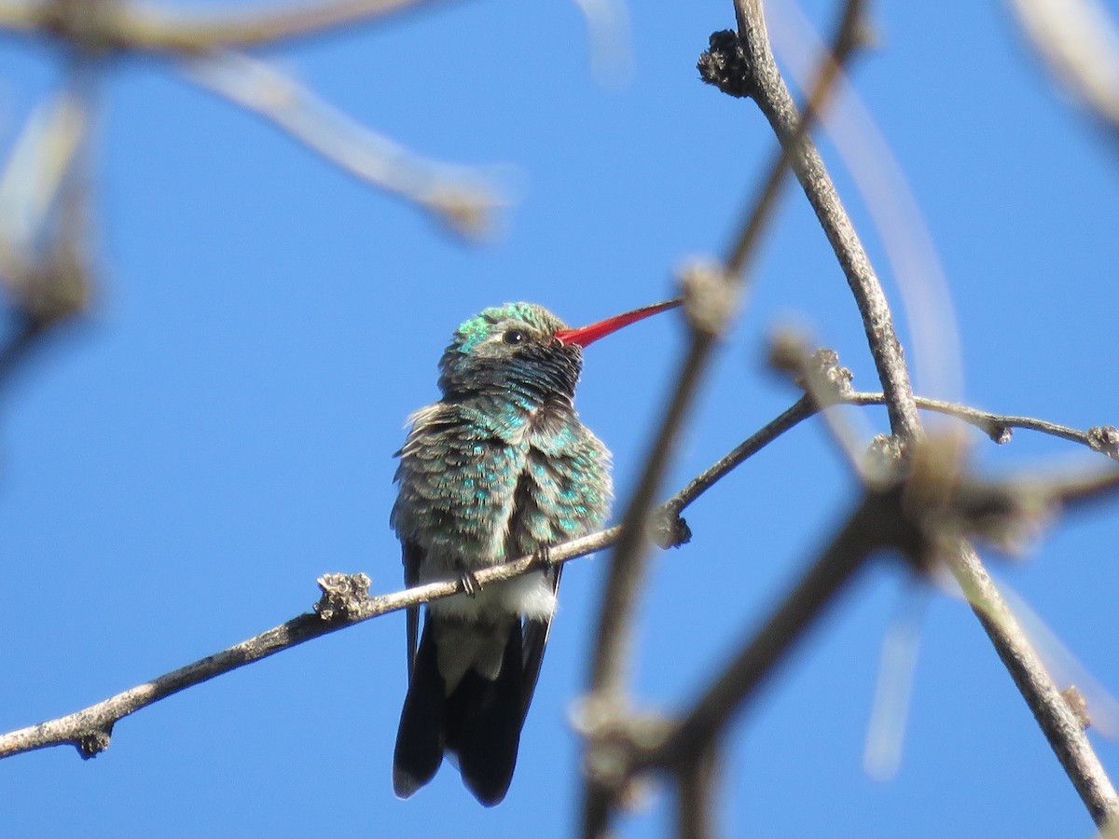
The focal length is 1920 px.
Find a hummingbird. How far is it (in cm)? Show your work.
Position in the image: (488, 519)
Edge pixels: (407, 796), (532, 304)
Apparent span = sqrt((532 - 407)^2 + (796 - 304)^2) = 508 px
True span ≈ 7.8 cm
Distance = focal length * true span / apparent span = 1920 * 7.8 / 508 = 29.5 cm
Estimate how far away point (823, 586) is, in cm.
13.4
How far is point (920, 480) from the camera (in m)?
0.134
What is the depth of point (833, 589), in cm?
13.4
